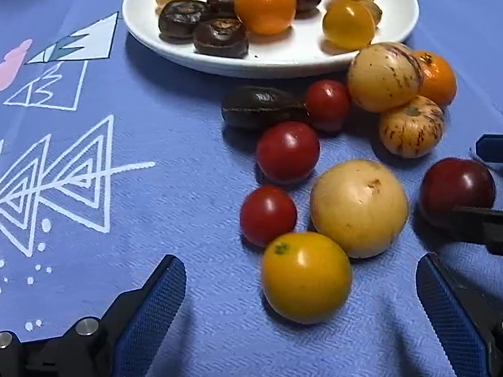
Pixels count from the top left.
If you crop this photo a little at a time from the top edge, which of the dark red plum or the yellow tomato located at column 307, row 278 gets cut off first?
The dark red plum
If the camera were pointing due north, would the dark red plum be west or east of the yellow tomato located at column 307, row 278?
East
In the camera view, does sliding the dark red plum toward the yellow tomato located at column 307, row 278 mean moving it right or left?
Left
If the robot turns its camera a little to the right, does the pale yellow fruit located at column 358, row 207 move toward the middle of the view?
Yes
